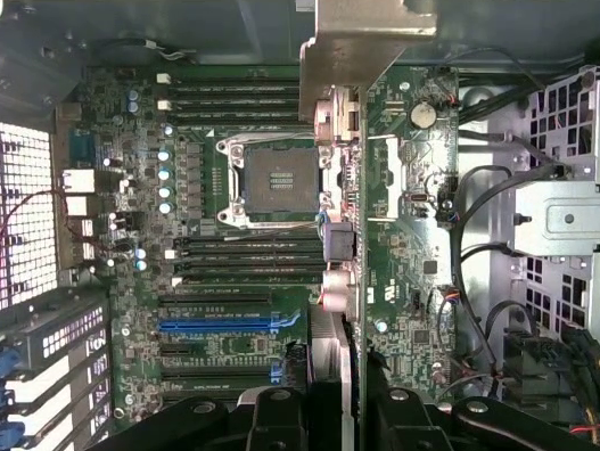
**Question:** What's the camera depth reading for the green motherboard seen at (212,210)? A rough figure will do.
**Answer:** From the viewpoint of this photo, the green motherboard seen at (212,210) is 362 mm away.

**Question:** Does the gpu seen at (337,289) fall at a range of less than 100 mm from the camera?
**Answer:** no

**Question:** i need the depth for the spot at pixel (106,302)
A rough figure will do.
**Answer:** The picture puts the spot at pixel (106,302) at a depth of 364 mm.

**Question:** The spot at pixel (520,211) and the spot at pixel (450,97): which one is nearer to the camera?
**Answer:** When the spot at pixel (520,211) and the spot at pixel (450,97) are compared by distance to the camera, the closer is the spot at pixel (520,211).

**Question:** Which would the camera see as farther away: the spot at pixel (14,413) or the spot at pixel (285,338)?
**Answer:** Between the spot at pixel (14,413) and the spot at pixel (285,338), the greater distance from the camera belongs to the spot at pixel (285,338).

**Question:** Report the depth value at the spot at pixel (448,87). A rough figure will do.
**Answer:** By my estimate, the spot at pixel (448,87) is 353 mm from the camera.

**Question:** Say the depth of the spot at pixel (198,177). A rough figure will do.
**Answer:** The camera sees the spot at pixel (198,177) at a depth of 355 mm.

